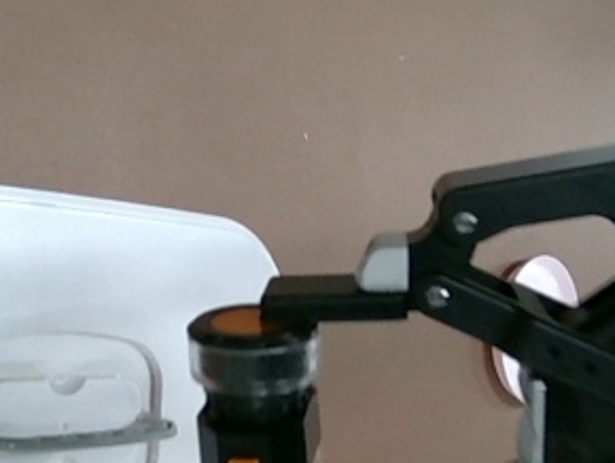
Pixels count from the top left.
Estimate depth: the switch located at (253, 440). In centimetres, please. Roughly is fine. 22 centimetres, roughly.
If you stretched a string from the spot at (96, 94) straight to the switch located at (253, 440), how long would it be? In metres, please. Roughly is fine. It comes to 0.44 metres.
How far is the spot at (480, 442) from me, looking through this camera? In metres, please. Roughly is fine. Around 0.96 metres.
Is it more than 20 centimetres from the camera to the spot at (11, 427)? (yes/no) yes
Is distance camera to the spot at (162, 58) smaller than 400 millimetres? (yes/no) no
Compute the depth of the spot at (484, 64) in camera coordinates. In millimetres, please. It's 969 millimetres away.
